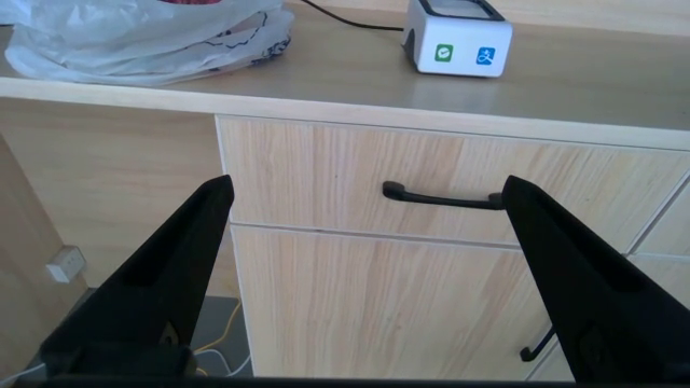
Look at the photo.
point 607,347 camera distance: 7.8 centimetres
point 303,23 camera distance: 52.9 centimetres
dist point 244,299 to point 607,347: 45.4 centimetres
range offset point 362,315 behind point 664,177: 14.8 centimetres
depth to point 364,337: 51.5 centimetres
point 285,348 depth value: 54.0 centimetres
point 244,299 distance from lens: 47.7 centimetres
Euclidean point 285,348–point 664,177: 51.0 centimetres
